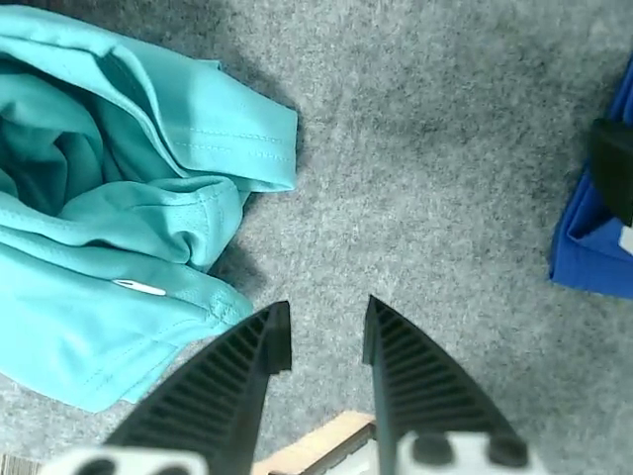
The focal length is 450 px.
What's the distance from my viewpoint to the crumpled teal shirt @ (x=120, y=199)? -> 17 centimetres
Depth estimate for the surface at (x=481, y=322), please. -> 23 centimetres
How far into the scene is the surface at (x=353, y=212), counting from the camera? -> 21 centimetres
between the surface at (x=122, y=291) and the surface at (x=226, y=350) which is further from camera -> the surface at (x=122, y=291)
Estimate the camera's range to the surface at (x=47, y=311). -> 18 centimetres
Depth reading at the surface at (x=151, y=227)? -> 17 centimetres
Compute the depth of the surface at (x=220, y=292) in camera coordinates. -> 20 centimetres
